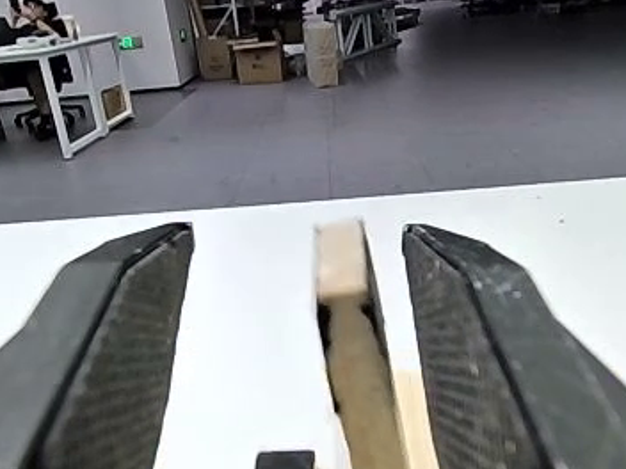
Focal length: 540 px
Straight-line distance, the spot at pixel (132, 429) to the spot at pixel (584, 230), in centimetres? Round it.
About 40cm
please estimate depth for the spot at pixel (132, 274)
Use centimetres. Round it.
About 7cm
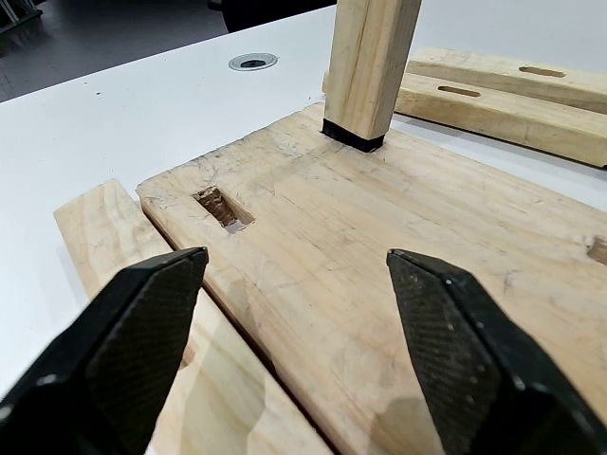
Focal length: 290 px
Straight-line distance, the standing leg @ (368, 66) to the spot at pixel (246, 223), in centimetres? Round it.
About 10cm
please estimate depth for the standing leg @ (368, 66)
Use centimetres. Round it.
About 14cm
